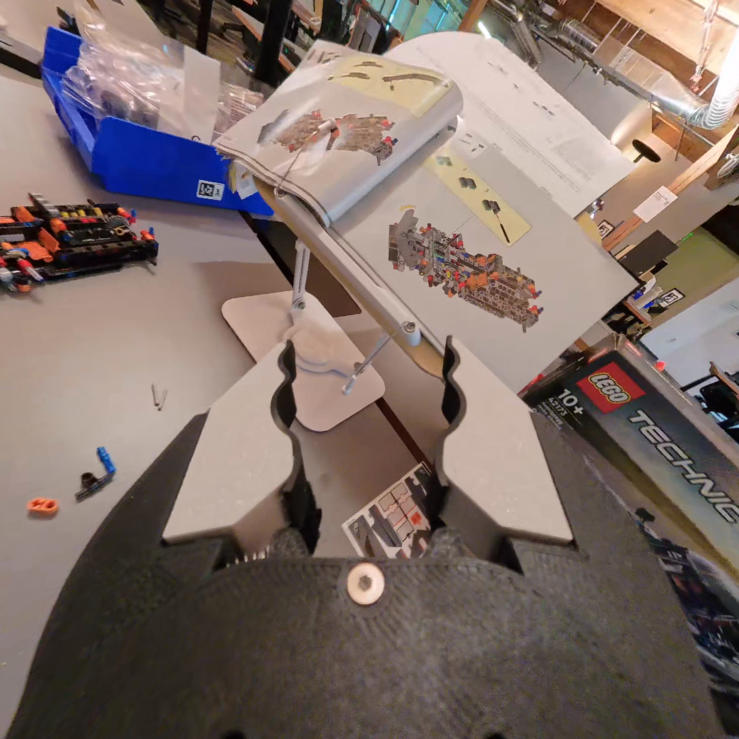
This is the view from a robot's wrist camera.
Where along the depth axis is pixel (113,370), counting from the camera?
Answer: 0.301 m or so.
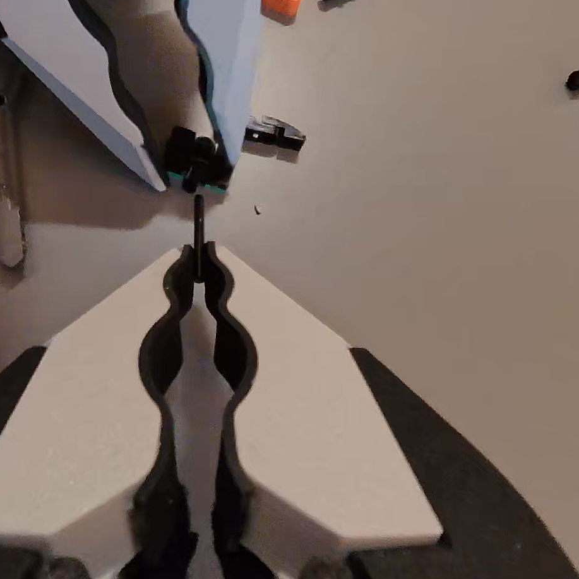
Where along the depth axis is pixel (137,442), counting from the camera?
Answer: 0.072 m or so.
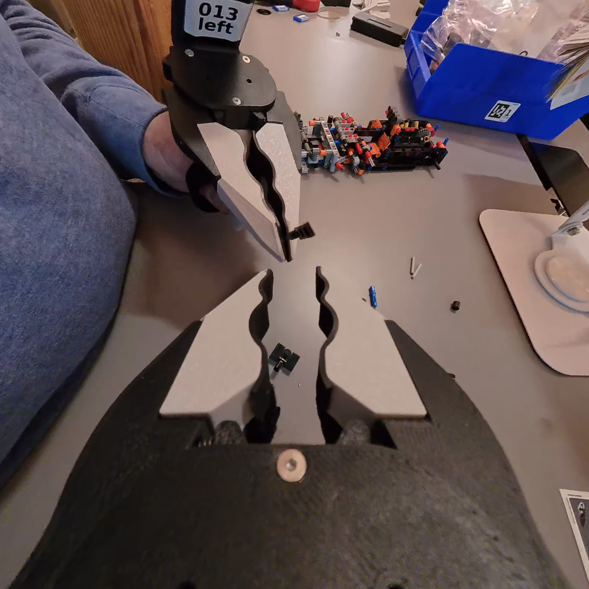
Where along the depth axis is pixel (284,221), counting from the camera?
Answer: 0.165 m or so.
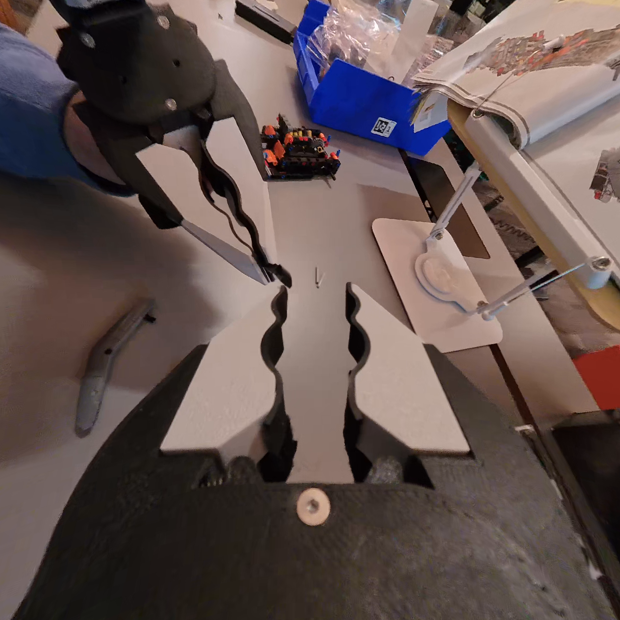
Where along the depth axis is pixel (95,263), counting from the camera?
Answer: 0.264 m or so.
